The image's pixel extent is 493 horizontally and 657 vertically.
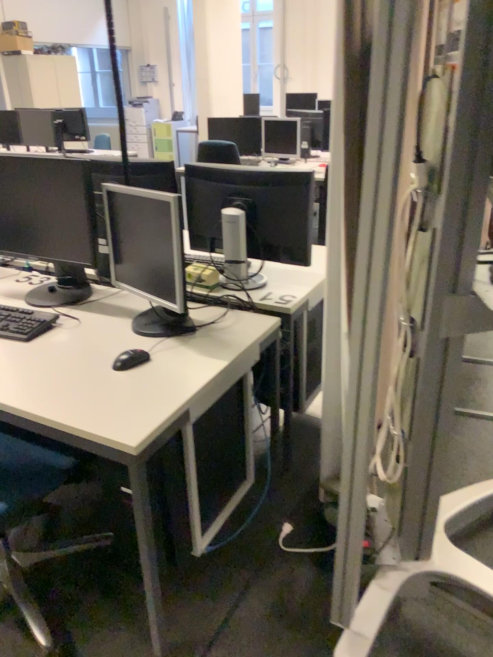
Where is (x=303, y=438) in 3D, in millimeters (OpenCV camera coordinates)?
(235, 479, 2217)

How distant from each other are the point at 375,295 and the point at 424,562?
884 millimetres

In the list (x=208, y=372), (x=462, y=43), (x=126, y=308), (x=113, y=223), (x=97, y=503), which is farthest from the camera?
(x=97, y=503)

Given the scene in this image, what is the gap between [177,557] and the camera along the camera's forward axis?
1.71 metres

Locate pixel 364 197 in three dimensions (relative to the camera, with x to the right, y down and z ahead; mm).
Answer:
(208, -216, 949)

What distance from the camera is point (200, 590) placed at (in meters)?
1.71

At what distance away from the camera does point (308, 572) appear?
177 cm

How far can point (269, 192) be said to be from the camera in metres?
2.01

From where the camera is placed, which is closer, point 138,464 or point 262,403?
point 138,464

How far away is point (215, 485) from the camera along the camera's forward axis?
5.72 feet

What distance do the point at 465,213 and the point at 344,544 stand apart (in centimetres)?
77

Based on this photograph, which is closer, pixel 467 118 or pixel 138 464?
pixel 467 118

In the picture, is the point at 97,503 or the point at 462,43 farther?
the point at 97,503

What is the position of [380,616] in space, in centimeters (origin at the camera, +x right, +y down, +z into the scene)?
(35, 76, 141)

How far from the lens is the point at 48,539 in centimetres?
185

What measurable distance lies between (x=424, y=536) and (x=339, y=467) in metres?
0.47

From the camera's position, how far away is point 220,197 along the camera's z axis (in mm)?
2105

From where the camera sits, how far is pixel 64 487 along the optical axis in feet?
5.43

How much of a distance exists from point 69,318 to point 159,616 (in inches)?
39.1

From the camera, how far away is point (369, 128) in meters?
0.91

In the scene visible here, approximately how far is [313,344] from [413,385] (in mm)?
961

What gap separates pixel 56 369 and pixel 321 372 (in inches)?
34.7

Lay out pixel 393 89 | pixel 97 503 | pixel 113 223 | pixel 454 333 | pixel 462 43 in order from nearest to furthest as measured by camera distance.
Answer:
1. pixel 393 89
2. pixel 462 43
3. pixel 454 333
4. pixel 113 223
5. pixel 97 503
